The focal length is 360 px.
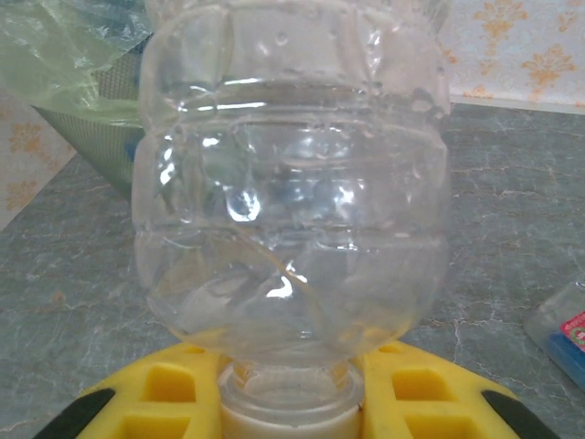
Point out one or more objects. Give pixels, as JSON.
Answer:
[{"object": "clear bottle", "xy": [291, 183]}]

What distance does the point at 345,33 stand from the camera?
9.2 cm

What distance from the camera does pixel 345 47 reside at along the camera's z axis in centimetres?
9.2

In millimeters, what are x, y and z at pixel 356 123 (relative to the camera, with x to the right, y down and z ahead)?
(15, -24, 90)

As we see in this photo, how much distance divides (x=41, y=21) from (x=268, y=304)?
260 millimetres

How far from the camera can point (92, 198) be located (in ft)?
1.682

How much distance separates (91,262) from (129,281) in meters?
0.067

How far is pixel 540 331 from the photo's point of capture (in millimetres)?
289

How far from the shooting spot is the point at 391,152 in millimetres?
92

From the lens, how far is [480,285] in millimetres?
344

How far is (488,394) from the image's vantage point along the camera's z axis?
0.062 meters

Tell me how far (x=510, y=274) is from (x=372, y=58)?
330 mm

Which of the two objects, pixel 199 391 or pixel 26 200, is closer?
pixel 199 391

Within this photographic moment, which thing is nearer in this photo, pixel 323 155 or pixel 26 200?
pixel 323 155

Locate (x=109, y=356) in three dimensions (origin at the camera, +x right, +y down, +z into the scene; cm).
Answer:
(-19.3, 14.4, 36.5)

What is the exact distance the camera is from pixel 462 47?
48.4 cm

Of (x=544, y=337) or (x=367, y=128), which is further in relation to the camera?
(x=544, y=337)

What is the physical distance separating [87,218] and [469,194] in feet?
1.624
